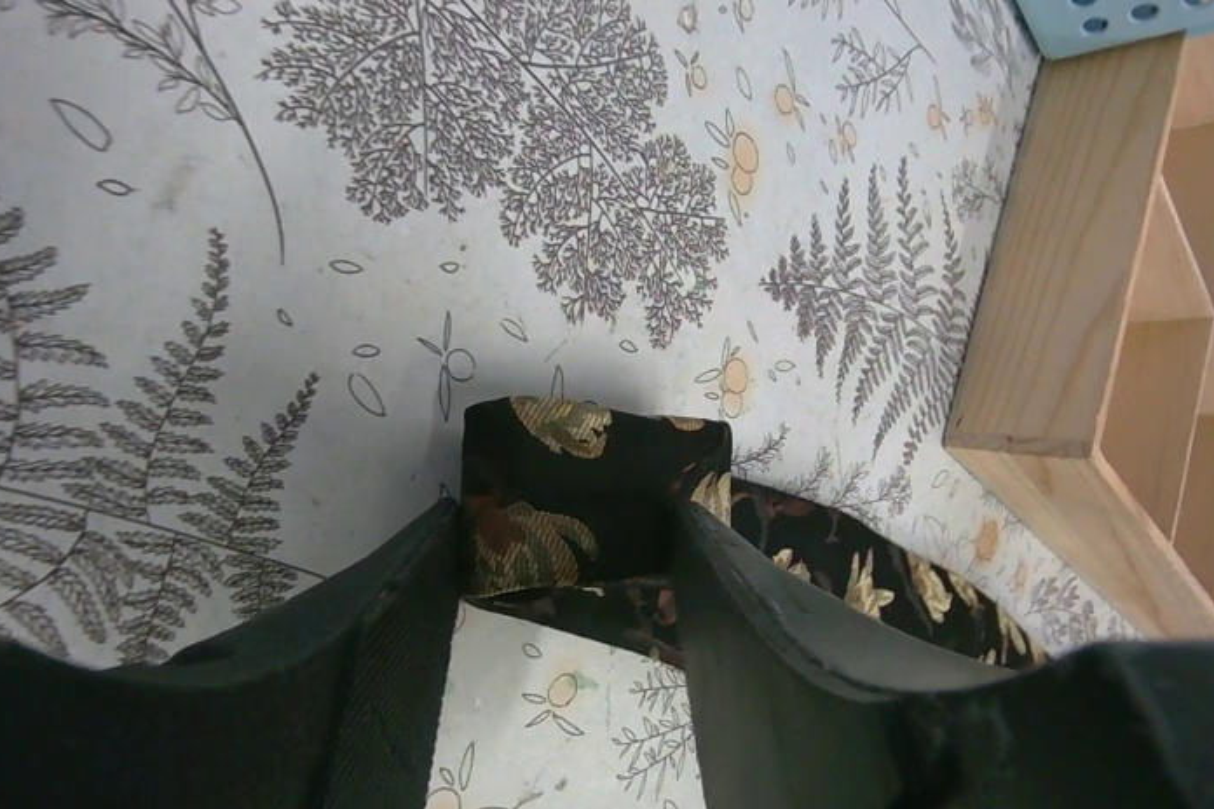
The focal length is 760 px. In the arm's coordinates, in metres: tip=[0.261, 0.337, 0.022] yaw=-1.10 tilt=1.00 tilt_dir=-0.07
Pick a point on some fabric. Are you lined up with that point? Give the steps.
Fabric: pixel (576, 469)
Where the gripper would land if it went straight down: (566, 519)
Offset right in the image ≈ -0.003 m
Offset up in the image ≈ 0.010 m
Image right, in the arm's axes = (cos(yaw), sin(yaw)) = (cos(-1.10), sin(-1.10)) = (0.454, -0.891)
Image up, in the arm's axes = (-sin(yaw), cos(yaw)) = (0.891, 0.454)
Move = offset right × image right + offset up × image up = -0.003 × (0.454, -0.891) + 0.010 × (0.891, 0.454) = (0.008, 0.007) m
Target = tip + move = (0.261, 0.337) + (0.008, 0.007) = (0.269, 0.344) m
Distance to move = √(0.008² + 0.007²) = 0.011 m
Lined up (within 0.02 m)? 0.011 < 0.02, so yes
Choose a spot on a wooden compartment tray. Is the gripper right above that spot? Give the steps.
Wooden compartment tray: pixel (1125, 422)
Where the gripper would land if it went straight down: (566, 519)
Offset right in the image ≈ 0.322 m
Offset up in the image ≈ 0.004 m
Image right, in the arm's axes = (cos(yaw), sin(yaw)) = (cos(-1.10), sin(-1.10)) = (0.454, -0.891)
Image up, in the arm's axes = (-sin(yaw), cos(yaw)) = (0.891, 0.454)
Move = offset right × image right + offset up × image up = 0.322 × (0.454, -0.891) + 0.004 × (0.891, 0.454) = (0.150, -0.285) m
Target = tip + move = (0.261, 0.337) + (0.150, -0.285) = (0.411, 0.052) m
Distance to move = √(0.150² + (-0.285)²) = 0.322 m
Lined up (within 0.02 m)? 0.322 ≥ 0.02, so no
